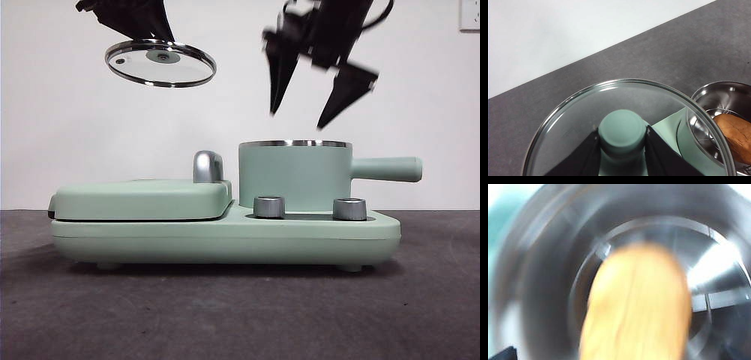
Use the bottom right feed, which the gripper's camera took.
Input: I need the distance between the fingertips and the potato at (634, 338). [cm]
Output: 3.4
